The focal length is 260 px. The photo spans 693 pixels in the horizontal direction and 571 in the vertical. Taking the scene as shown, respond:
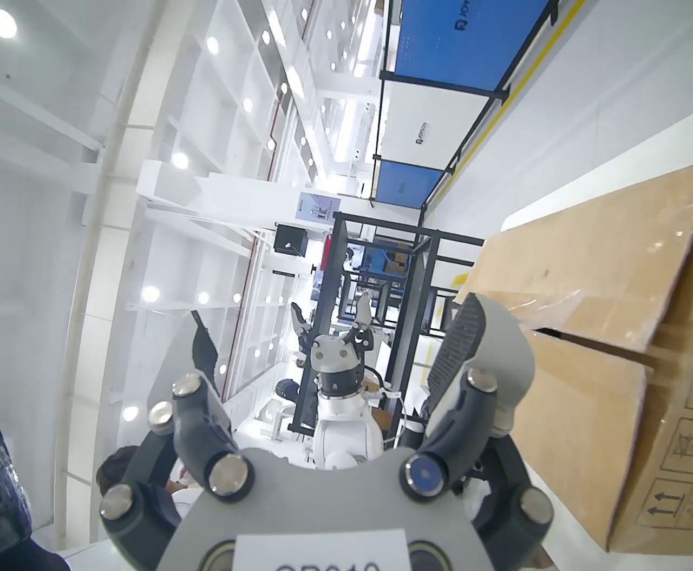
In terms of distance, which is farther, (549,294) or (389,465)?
(549,294)

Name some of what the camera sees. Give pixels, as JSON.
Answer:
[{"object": "box", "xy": [606, 346]}]

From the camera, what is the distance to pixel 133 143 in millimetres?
3055

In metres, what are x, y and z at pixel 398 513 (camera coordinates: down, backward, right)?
(0.047, -0.051, 0.011)

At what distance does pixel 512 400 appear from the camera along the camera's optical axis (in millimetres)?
75

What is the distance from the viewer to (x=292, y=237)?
3531mm

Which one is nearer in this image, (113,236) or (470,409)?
(470,409)

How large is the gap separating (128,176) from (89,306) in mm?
1624

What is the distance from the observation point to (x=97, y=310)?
2.96m

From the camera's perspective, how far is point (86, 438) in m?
2.85

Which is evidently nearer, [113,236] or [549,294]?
[549,294]

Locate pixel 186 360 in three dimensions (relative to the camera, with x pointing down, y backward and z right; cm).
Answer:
(2.7, -8.7, -5.2)

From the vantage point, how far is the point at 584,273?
0.21 m

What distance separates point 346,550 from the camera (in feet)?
0.15

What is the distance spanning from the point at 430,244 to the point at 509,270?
22.48 inches

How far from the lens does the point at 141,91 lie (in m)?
3.02
